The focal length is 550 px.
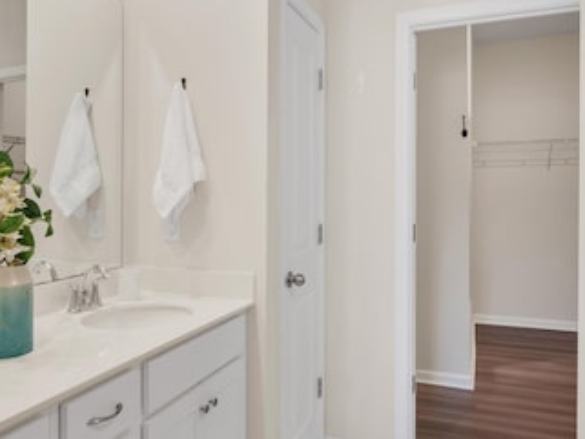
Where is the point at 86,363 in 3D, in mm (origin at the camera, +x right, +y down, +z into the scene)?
(-499, 346, 1294)

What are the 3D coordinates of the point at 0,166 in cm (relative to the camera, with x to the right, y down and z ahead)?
(-75, -14, 133)

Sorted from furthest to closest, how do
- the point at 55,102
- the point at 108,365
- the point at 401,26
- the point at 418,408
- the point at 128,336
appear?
the point at 418,408 > the point at 401,26 > the point at 55,102 > the point at 128,336 > the point at 108,365

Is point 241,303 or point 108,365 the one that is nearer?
point 108,365

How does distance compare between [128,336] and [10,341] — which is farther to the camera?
[128,336]

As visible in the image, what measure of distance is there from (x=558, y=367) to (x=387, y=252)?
2.20 meters

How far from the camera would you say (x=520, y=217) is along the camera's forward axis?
16.9 feet

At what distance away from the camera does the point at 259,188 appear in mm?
2025

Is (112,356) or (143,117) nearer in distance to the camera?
(112,356)

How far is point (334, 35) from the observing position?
2.73 m

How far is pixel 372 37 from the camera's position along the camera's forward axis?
268cm

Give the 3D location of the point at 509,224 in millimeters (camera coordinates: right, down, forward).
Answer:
(1957, 38, 5195)

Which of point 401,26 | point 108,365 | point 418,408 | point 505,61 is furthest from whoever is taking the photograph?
point 505,61

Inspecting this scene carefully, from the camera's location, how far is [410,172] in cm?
268

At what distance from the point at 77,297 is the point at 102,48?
969 millimetres

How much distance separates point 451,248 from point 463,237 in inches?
4.3

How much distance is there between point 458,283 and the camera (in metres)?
3.72

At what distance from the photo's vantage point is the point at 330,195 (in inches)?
110

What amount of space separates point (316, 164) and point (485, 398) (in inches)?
76.4

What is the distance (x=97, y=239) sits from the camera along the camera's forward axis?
6.75 feet

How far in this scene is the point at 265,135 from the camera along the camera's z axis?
2.01m

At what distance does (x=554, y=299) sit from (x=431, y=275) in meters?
1.90

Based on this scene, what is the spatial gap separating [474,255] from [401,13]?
322 cm
